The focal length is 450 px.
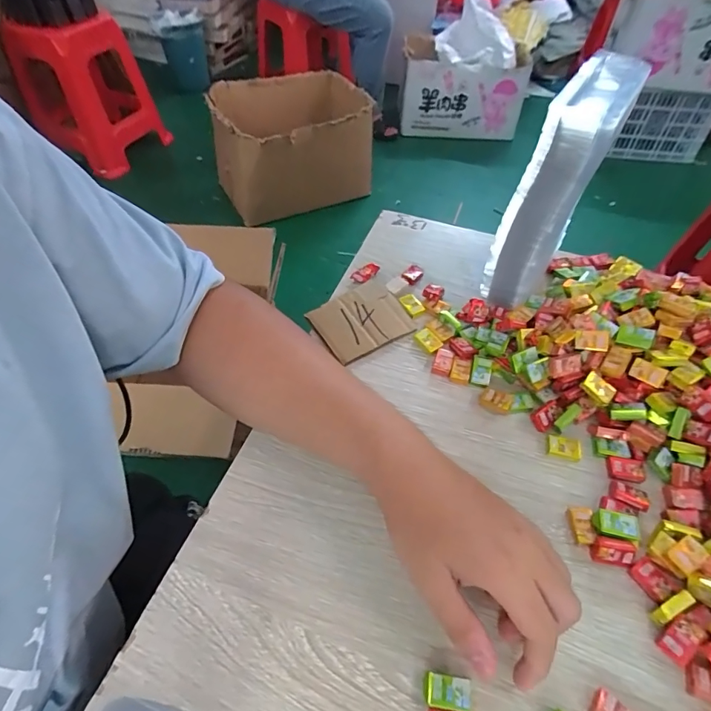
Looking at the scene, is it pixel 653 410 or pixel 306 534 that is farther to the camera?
pixel 653 410

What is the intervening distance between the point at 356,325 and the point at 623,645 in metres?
0.32

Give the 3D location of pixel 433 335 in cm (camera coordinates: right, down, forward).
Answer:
(7.8, -2.0, 44.7)

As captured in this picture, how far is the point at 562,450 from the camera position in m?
0.37

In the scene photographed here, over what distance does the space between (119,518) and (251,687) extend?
15.3 cm

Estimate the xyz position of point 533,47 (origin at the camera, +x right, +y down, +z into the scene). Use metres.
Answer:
(0.883, -1.531, 2.211)

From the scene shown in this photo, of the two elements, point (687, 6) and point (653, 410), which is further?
point (687, 6)

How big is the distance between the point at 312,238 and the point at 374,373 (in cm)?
132.9

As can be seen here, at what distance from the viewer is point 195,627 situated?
288 mm

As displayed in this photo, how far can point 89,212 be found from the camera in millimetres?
276

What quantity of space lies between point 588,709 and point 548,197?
36.0 centimetres

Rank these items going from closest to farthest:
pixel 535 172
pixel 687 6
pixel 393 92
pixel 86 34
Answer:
pixel 535 172 < pixel 687 6 < pixel 86 34 < pixel 393 92

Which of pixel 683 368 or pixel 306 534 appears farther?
pixel 683 368

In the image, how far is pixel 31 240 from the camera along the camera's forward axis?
0.24 m

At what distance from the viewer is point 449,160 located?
2.08 metres

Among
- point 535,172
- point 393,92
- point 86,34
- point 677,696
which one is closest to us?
point 677,696

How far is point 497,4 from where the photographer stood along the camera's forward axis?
2.21 metres

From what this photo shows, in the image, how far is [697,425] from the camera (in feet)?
1.17

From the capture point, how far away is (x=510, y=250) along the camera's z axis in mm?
433

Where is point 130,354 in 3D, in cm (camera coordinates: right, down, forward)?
(-17.7, -0.1, 35.2)

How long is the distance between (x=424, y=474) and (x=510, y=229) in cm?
25.1

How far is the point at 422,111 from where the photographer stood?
2.10 metres

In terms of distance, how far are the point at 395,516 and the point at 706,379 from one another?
288 millimetres
